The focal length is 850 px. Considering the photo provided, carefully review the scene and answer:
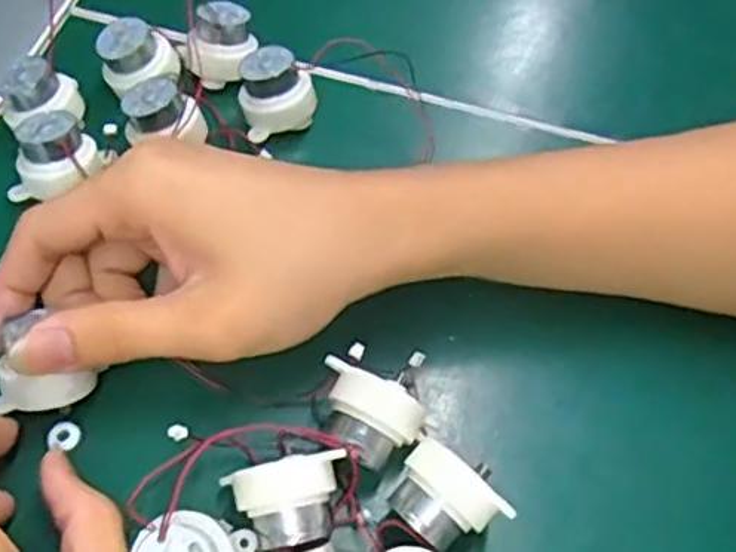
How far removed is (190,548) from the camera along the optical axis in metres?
0.245

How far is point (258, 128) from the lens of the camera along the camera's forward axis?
1.186ft

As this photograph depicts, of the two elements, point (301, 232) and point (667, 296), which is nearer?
point (301, 232)

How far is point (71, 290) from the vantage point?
0.293m

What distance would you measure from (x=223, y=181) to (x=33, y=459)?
11.3 centimetres

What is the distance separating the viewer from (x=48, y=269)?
281 millimetres

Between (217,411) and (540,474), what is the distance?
0.116 metres

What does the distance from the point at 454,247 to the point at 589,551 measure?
0.364ft

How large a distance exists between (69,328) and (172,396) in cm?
5.1

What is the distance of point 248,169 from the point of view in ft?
0.914

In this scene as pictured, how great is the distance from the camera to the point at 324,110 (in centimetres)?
37.9

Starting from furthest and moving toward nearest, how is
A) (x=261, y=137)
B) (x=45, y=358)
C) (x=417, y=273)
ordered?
(x=261, y=137) > (x=417, y=273) > (x=45, y=358)

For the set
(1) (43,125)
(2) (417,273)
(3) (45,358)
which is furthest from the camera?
(1) (43,125)

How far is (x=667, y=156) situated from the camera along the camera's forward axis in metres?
0.311

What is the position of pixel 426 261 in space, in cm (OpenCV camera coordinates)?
(2.0, -0.5, 29.4)

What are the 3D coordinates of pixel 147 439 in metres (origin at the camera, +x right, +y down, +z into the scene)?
(-0.077, 0.058, 0.296)

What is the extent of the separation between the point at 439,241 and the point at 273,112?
109 millimetres

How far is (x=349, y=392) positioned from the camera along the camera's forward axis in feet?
0.913

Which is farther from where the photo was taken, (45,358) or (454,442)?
(454,442)

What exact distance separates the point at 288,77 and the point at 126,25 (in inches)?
2.88

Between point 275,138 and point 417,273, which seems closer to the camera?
point 417,273

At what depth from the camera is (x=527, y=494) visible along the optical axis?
11.72 inches

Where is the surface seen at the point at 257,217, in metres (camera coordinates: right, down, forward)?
(-0.035, -0.019, 0.271)
